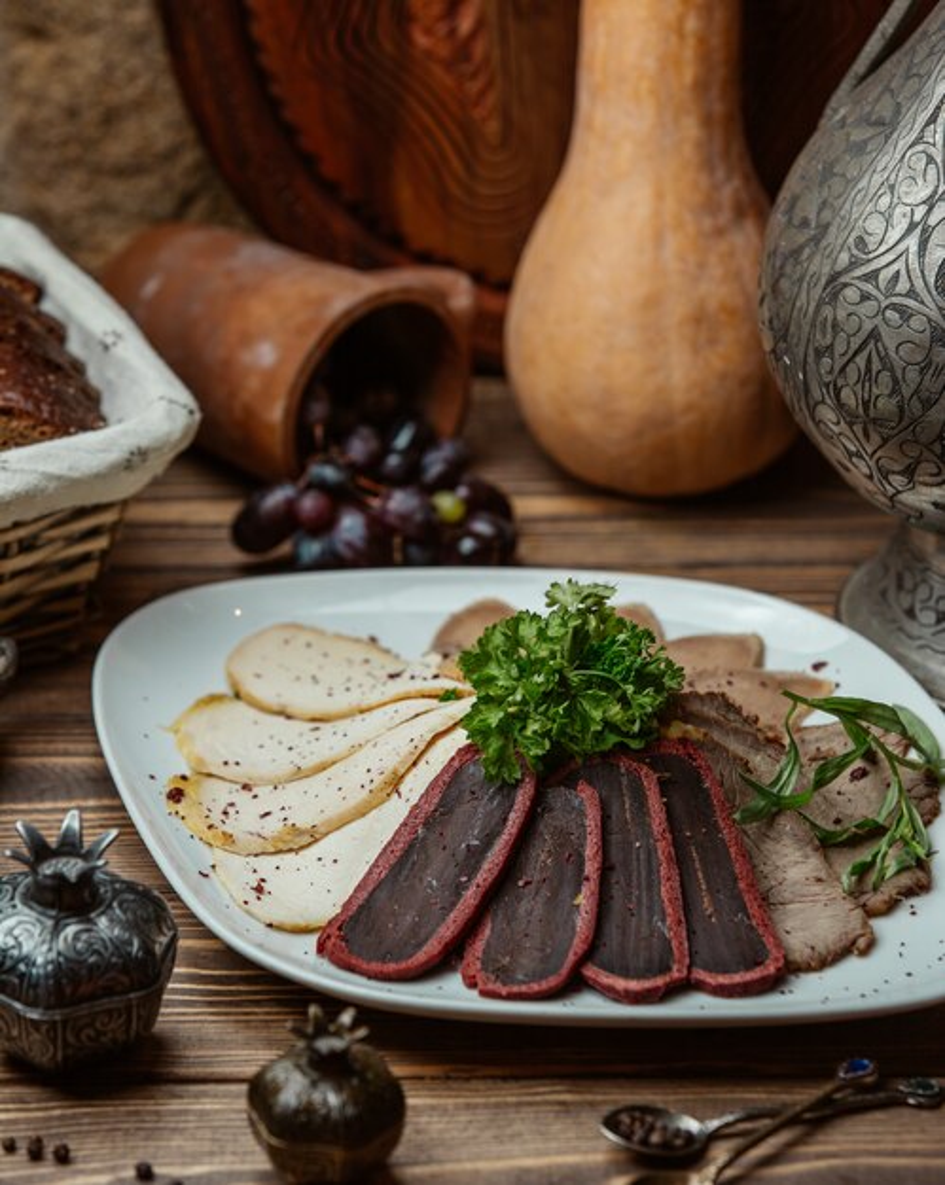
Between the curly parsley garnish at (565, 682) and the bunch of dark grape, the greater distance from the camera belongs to the bunch of dark grape.
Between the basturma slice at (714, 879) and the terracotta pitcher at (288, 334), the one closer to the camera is the basturma slice.
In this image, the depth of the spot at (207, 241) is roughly 44.9 in.
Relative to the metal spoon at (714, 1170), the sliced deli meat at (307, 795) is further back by 5.1 in.
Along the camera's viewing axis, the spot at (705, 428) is 41.1 in out.
